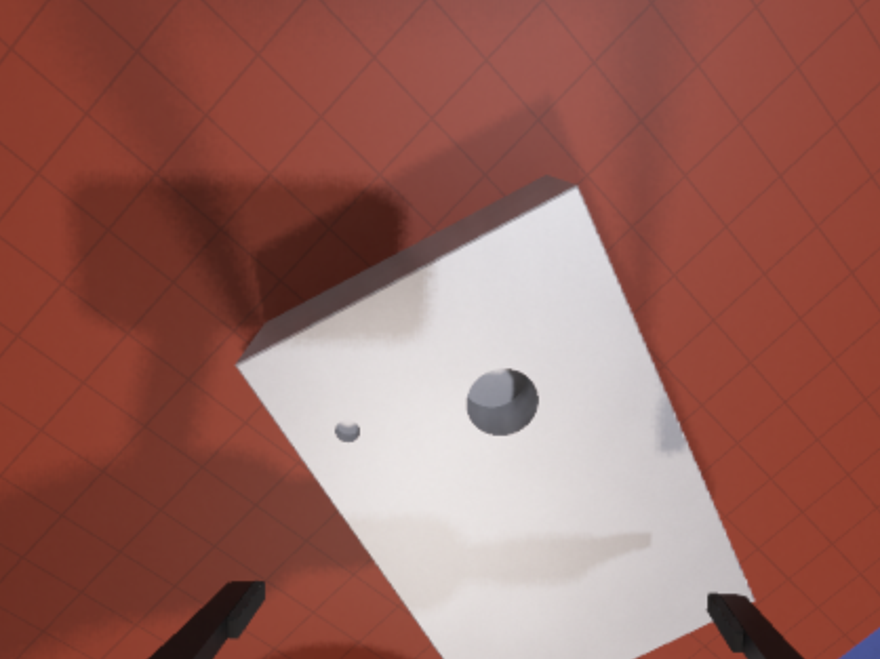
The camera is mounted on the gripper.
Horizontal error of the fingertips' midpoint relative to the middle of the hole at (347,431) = 3.8 cm
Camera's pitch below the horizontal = 73 degrees
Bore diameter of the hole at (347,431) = 0.6 cm
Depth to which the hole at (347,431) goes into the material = 0.4 cm
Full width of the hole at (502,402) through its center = 1.7 cm
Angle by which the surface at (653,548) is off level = 0 degrees
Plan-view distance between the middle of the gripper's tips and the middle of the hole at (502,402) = 3.2 cm
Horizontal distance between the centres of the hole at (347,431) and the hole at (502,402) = 3.5 cm
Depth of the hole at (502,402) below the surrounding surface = 1.7 cm
